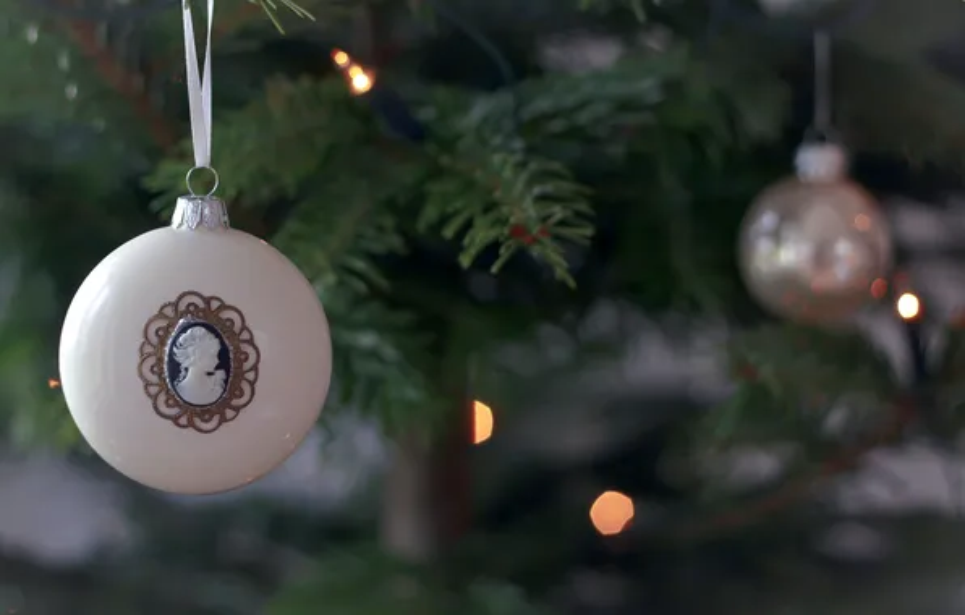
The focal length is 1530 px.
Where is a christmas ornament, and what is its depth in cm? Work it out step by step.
Position in the image: (816, 230)
Opposite edges: (810, 321), (826, 36)
Size in pixels = √((826 − 810)² + (321 − 36)²) = 285 px
Real size ≈ 12.1 cm
Depth = focal length × real size ÷ size in pixels = 1530 × 12.1 ÷ 285 = 65.0 cm
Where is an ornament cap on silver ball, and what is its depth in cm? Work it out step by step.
Position in the image: (201, 207)
Opposite edges: (195, 230), (209, 167)
Size in pixels = √((209 − 195)² + (230 − 167)²) = 65 px
Real size ≈ 1.9 cm
Depth = focal length × real size ÷ size in pixels = 1530 × 1.9 ÷ 65 = 44.7 cm
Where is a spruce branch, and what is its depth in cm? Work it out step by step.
Position in the image: (507, 206)
Opposite edges: (426, 185), (591, 229)
Size in pixels = √((591 − 426)² + (229 − 185)²) = 171 px
Real size ≈ 5.8 cm
Depth = focal length × real size ÷ size in pixels = 1530 × 5.8 ÷ 171 = 51.9 cm
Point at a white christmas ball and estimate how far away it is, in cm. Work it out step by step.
Position in the image: (196, 356)
Opposite edges: (180, 492), (212, 201)
Size in pixels = √((212 − 180)² + (492 − 201)²) = 293 px
Real size ≈ 8.5 cm
Depth = focal length × real size ÷ size in pixels = 1530 × 8.5 ÷ 293 = 44.4 cm
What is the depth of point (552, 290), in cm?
67.9
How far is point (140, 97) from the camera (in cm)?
56.6
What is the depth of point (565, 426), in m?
0.864
